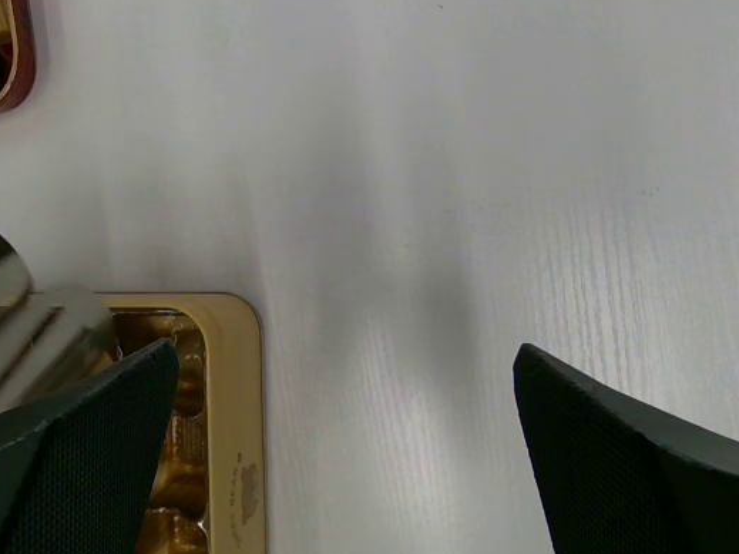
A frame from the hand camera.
I want to know how far the small red rectangular tray @ (10, 69) is from the camera. Measure in cm. Number only.
28.4
distance from camera to the surface at (144, 205)? Measure in cm. Number only.
27.6
Could you estimate how far the surface at (659, 285) is from the camera? Measure in cm. Number only.
23.8
What's the z-distance of the white table @ (466, 118) from the camera? Measure in cm. Number only.
25.0
Give me the depth of the surface at (437, 143). Measure in cm. Number only.
25.2
So is the surface at (688, 265) further from the camera than 30 centimeters, would you say? Reply YES or NO.
NO.
